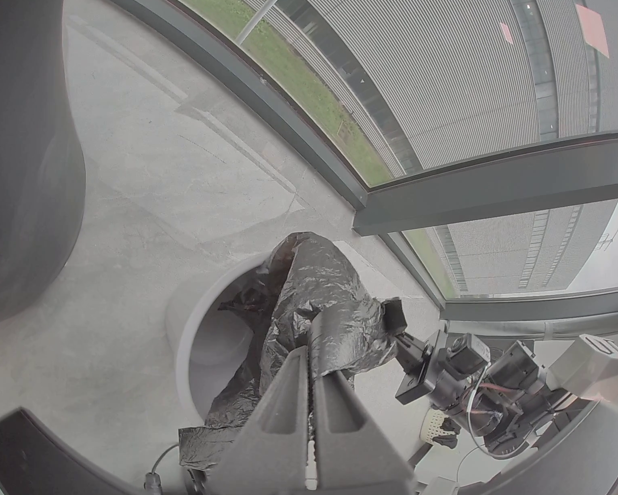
depth to the spot at (x=477, y=185)	44.7 cm
closer to viewer the spot at (x=291, y=77) vs the spot at (x=154, y=314)	The spot at (x=154, y=314)
more distant: the spot at (x=160, y=330) or the spot at (x=459, y=147)	The spot at (x=459, y=147)
the spot at (x=416, y=267) camera depth	105.9 cm
range to the spot at (x=148, y=332)	28.8 cm
